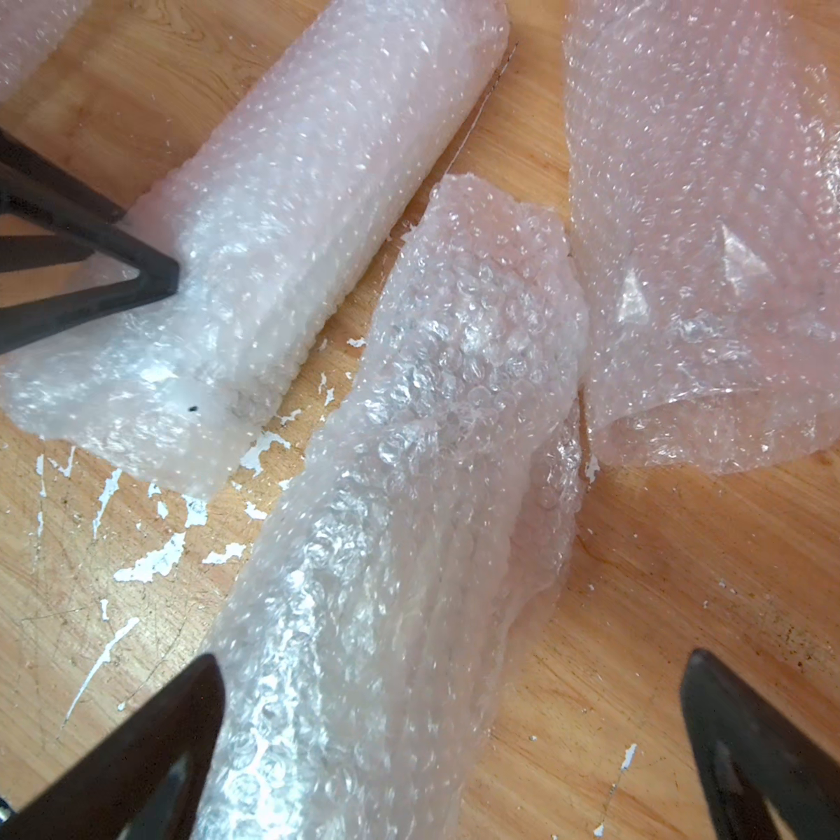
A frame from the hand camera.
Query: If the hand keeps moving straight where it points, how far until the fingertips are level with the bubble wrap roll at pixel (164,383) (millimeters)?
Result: ~137 mm
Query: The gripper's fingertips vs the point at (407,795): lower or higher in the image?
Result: higher
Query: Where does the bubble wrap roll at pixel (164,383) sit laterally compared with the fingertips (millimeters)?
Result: left: 137 mm
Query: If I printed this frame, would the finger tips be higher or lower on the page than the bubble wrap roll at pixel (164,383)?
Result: lower
